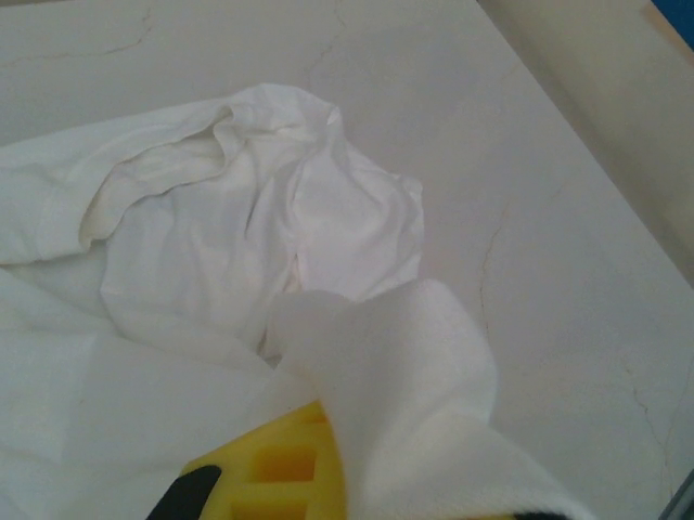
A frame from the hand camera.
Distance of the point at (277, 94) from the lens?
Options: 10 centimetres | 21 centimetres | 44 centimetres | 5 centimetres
44 centimetres
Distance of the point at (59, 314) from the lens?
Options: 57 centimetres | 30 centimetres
30 centimetres
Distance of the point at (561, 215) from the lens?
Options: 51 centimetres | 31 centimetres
51 centimetres
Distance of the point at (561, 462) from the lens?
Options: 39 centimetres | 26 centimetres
39 centimetres
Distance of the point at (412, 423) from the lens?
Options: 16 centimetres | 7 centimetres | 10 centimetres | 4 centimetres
7 centimetres
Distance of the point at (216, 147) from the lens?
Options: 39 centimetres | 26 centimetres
39 centimetres
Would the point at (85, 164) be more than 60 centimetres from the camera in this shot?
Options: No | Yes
No
